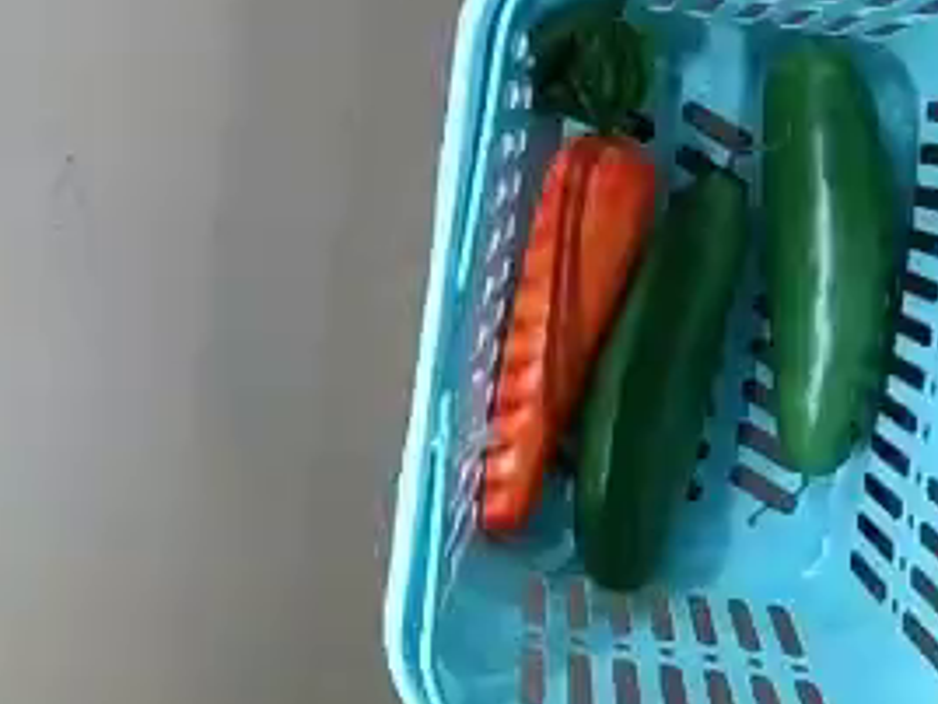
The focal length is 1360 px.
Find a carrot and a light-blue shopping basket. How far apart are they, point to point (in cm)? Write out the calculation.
Carrot: pixel (593, 215), depth ~ 51.2 cm
Light-blue shopping basket: pixel (817, 625), depth ~ 53.7 cm
Offset in the image plane ~ 18.5 cm
Depth offset = 53.7 - 51.2 = 2.5 cm
Total distance = sqrt(offset in the image plane**2 + depth offset**2) = sqrt(18.5**2 + 2.5**2) = 18.7 cm
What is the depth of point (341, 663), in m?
0.58
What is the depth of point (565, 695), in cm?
46.4
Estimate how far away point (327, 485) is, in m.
0.57
